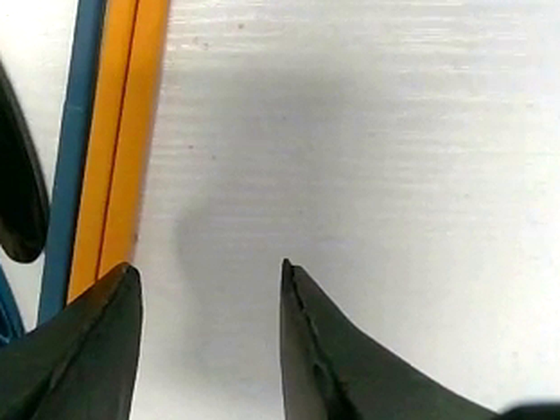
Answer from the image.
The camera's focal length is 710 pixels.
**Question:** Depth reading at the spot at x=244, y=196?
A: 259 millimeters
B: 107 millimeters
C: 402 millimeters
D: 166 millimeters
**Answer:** D

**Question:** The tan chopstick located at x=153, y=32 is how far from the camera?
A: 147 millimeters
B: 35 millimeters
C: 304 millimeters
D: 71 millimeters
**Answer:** A

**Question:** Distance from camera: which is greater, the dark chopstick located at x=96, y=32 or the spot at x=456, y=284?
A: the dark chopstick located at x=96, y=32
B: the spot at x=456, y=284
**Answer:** B

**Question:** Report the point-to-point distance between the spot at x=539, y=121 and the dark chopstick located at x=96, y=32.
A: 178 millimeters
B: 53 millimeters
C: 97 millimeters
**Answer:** C

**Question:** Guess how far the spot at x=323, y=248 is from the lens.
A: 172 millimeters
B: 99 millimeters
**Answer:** A

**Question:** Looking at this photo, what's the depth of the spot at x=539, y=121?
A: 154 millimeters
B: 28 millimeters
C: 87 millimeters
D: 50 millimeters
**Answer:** A

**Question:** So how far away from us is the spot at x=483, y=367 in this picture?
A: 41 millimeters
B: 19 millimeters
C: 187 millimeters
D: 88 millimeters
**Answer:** C

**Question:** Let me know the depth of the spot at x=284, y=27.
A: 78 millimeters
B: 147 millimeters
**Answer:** B

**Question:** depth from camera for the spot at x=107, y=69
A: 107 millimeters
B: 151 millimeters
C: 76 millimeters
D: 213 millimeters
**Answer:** B

